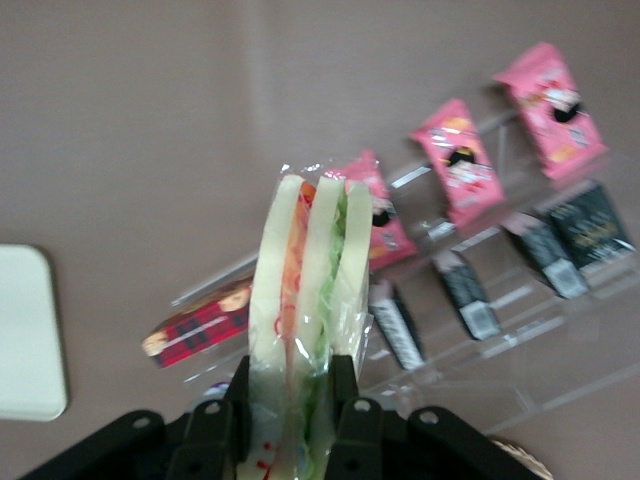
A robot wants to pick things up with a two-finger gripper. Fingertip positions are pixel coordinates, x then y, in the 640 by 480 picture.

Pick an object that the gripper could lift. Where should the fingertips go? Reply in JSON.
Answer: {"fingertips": [[436, 305], [488, 280]]}

